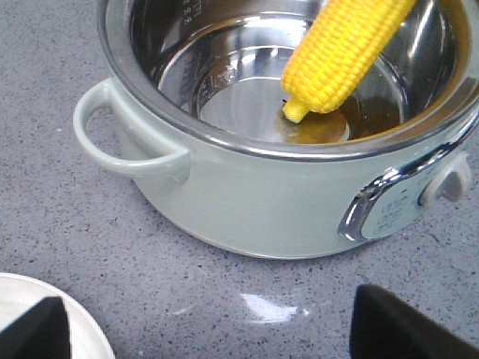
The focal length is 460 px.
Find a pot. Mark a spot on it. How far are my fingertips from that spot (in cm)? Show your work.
Where the fingertips would meet: at (212, 320), depth ≈ 12.0 cm
Pot: at (262, 186), depth ≈ 24.5 cm
Ahead = object depth - fingertip depth = 24.5 - 12.0 = 12.5 cm
Right of the fingertips ≈ 2.7 cm
Down from the fingertips ≈ -4.0 cm
Straight-line distance = √(ahead² + right² + down²) = √(12.5² + 2.7² + (-4.0)²) = 13.4 cm
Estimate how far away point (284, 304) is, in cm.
32.5
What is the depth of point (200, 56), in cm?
37.9
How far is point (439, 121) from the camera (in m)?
0.238
